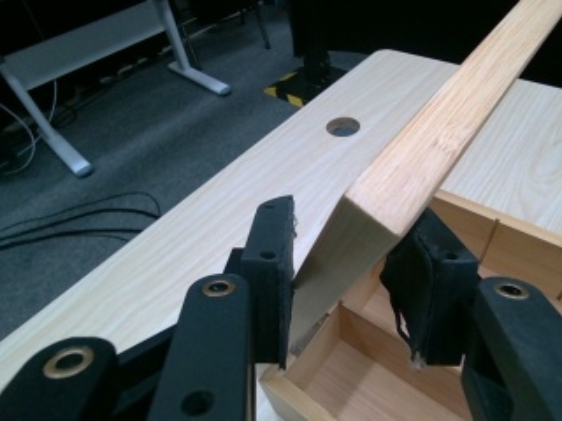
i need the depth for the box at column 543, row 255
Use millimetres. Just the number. 300
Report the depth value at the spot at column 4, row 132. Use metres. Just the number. 2.014
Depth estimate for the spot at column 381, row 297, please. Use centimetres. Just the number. 36.7
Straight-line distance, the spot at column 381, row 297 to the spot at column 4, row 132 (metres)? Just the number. 2.269
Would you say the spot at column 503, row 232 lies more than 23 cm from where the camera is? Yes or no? yes
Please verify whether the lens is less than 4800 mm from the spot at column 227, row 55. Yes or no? yes
